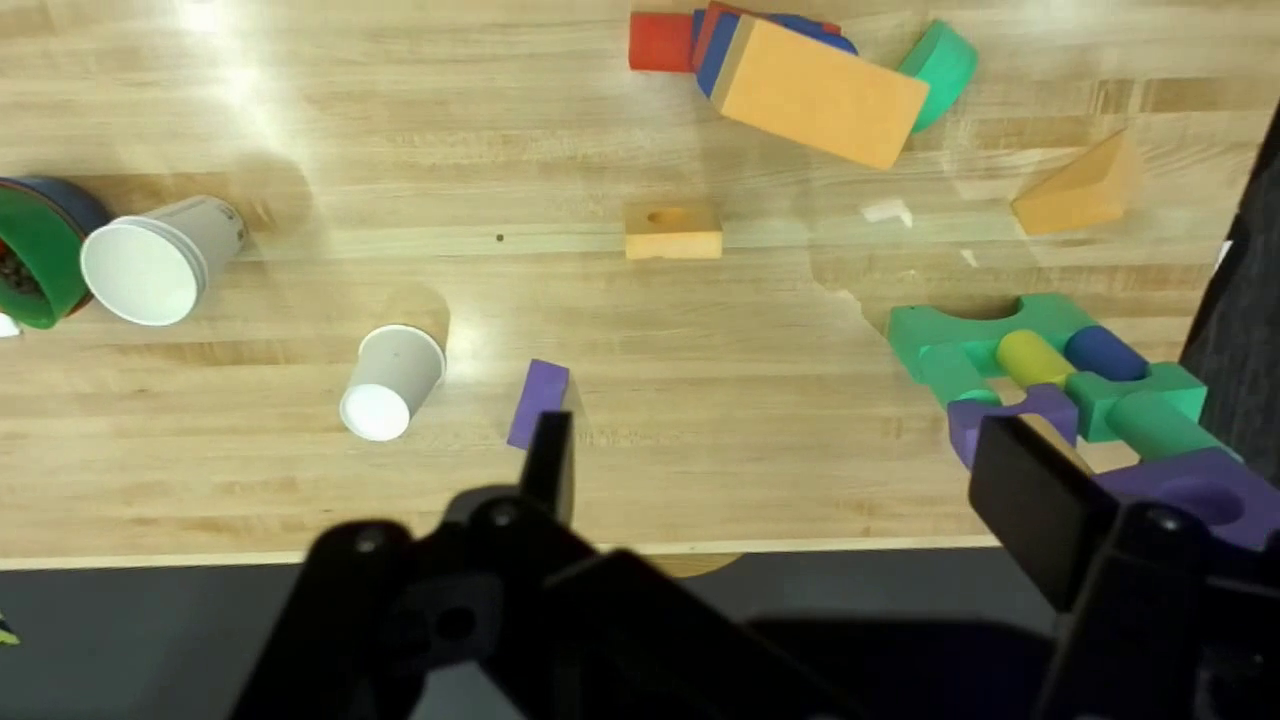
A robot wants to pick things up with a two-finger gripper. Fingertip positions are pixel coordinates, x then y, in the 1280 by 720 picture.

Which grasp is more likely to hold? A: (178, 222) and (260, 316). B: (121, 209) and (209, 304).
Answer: B

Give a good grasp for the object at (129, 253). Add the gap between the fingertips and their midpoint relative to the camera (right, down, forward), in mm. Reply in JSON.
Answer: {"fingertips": [[113, 214], [206, 305]], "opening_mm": 90, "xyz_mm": [-374, -77, 574]}

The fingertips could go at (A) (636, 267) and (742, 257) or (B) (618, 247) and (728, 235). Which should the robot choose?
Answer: B

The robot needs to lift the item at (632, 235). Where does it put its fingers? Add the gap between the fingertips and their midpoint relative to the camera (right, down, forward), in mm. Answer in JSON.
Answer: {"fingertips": [[619, 243], [727, 218]], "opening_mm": 89, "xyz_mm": [26, -104, 590]}

